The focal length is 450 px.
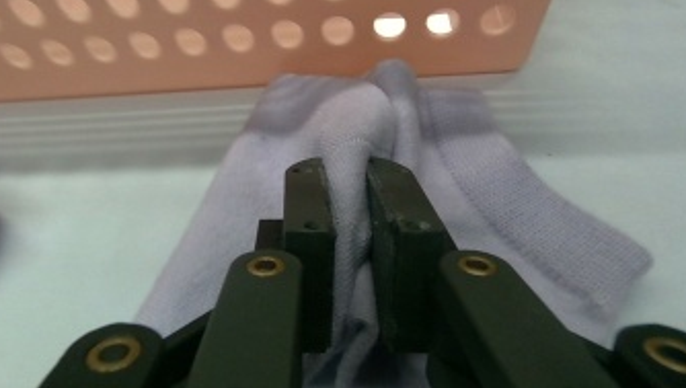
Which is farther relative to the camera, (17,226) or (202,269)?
(17,226)

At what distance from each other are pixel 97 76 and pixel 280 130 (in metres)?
0.076

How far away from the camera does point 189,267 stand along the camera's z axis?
9.1 cm

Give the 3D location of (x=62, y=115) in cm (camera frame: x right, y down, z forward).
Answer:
(-9.9, -2.7, 14.8)

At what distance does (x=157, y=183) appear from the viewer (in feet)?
0.424

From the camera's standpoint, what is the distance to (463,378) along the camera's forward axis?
0.064 meters

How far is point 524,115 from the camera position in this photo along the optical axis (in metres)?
0.132

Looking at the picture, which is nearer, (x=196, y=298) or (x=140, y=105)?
(x=196, y=298)

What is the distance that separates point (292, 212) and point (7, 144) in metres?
0.127

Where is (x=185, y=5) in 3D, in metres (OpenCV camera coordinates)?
(-0.044, -0.053, 0.119)

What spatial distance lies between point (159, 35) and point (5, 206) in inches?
2.79

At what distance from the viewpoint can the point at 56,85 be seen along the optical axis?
0.476 feet

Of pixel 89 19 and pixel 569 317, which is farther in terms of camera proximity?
pixel 89 19

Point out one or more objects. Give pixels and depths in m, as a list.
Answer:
- lilac sock (448, 185): 0.102 m
- pink basket (183, 50): 0.133 m

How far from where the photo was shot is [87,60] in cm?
13.6

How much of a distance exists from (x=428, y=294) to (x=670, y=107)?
0.342 ft

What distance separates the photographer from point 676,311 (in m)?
0.100

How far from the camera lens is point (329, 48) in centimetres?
13.2
